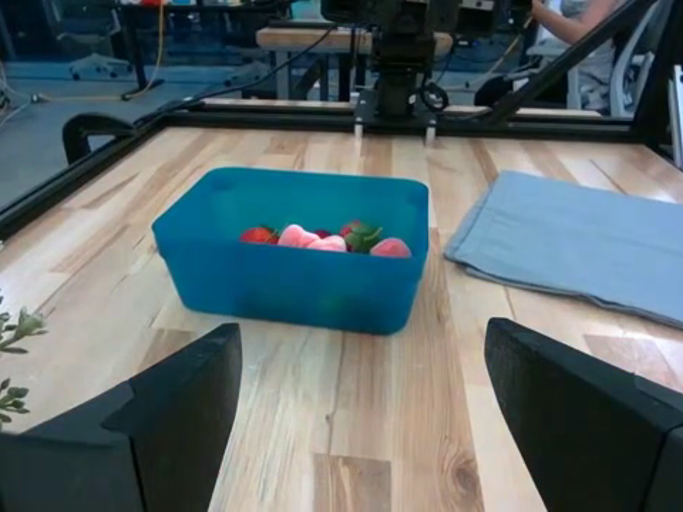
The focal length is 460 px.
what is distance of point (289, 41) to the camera Point (289, 41) sits about 1864 millimetres away.
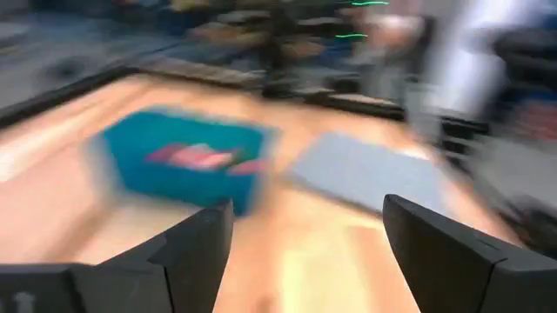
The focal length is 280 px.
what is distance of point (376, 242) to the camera Point (376, 242) sits about 326 millimetres away.
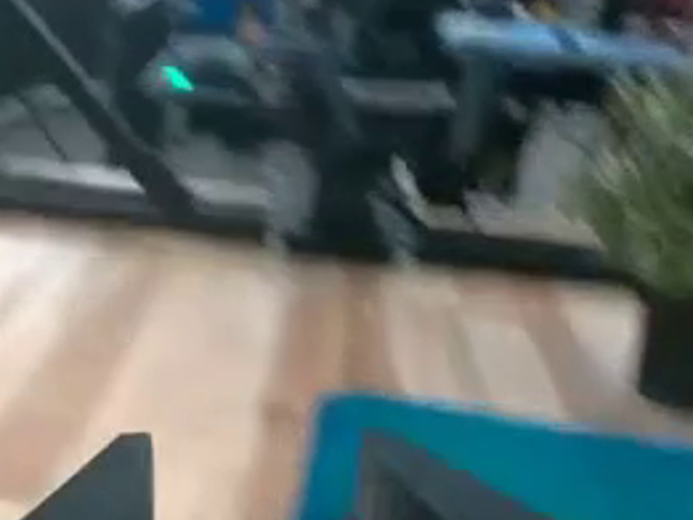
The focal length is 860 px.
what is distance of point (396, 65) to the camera Point (396, 65) sits about 570 millimetres away.
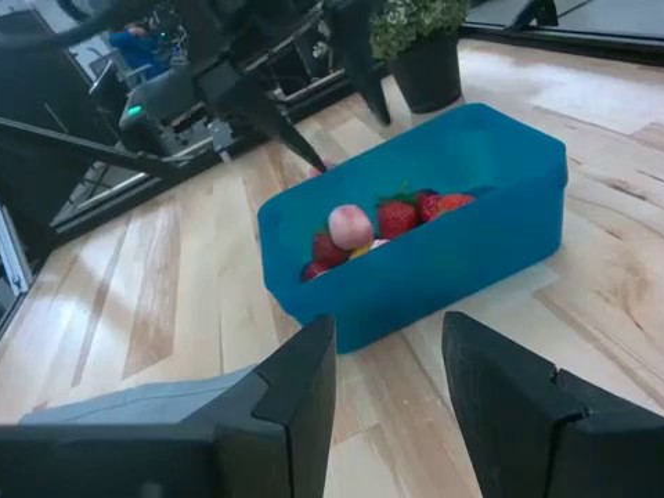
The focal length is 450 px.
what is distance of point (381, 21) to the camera Point (381, 21) sits about 430 millimetres away.
